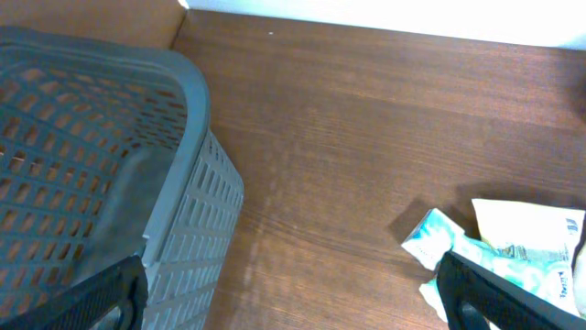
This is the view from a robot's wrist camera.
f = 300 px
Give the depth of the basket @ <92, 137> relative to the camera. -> It's about 43.1cm away.
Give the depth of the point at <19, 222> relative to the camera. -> It's about 35.8cm away.
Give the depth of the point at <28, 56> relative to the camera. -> It's about 29.2cm away.
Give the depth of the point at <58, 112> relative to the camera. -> It's about 37.3cm away.
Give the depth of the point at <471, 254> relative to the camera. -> It's about 38.9cm away.
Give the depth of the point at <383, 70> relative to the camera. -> It's about 54.2cm away.
